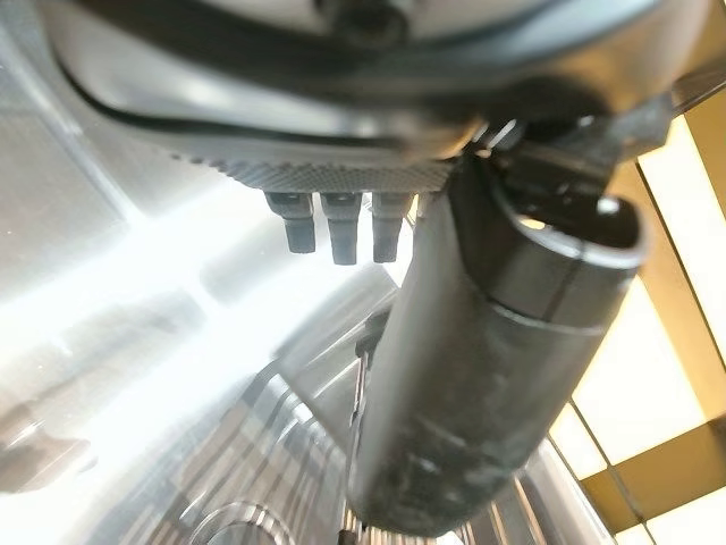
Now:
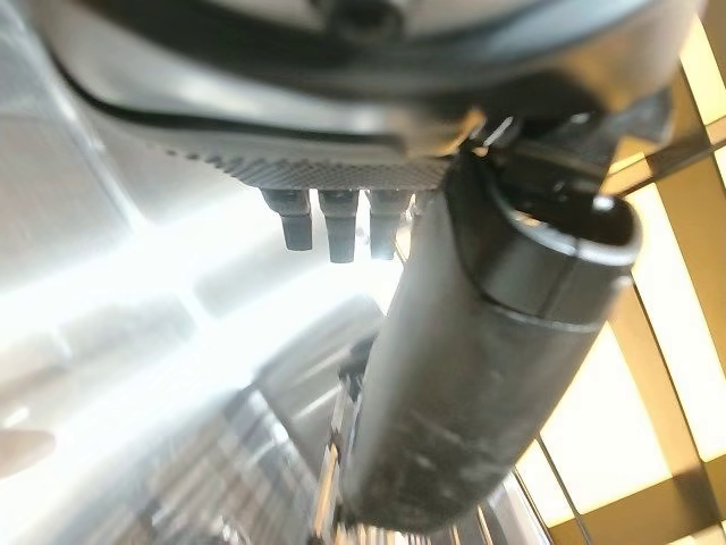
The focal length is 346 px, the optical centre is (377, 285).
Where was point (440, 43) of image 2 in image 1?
on the gripper
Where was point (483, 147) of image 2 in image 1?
on the gripper
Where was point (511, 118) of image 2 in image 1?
on the gripper
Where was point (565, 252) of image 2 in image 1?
on the gripper
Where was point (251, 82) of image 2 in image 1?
on the gripper
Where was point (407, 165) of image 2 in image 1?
on the gripper
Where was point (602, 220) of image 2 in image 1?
on the gripper
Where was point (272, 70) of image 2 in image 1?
on the gripper
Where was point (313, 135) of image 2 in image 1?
on the gripper
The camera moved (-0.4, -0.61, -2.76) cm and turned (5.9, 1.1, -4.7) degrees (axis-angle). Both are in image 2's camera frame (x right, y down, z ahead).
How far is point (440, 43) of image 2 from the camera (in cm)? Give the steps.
Match in image 1: it moves with the camera, so can't triangulate
Depth ≈ 4.2 cm
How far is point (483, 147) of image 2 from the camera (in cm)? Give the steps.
Match in image 1: it moves with the camera, so can't triangulate
Depth ≈ 5.7 cm
